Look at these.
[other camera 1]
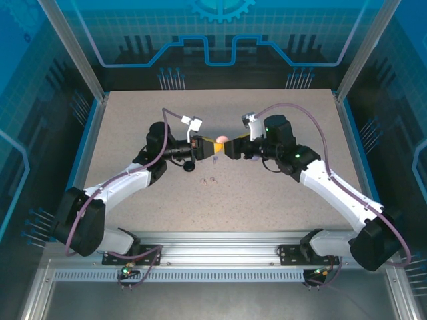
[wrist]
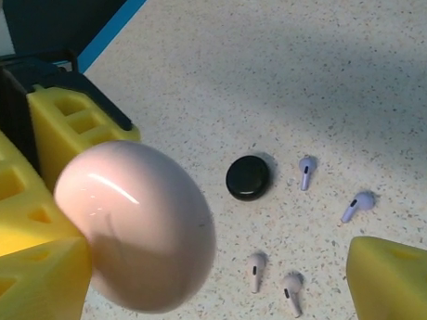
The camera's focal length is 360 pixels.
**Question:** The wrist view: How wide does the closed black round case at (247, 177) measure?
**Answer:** approximately 4.7 cm

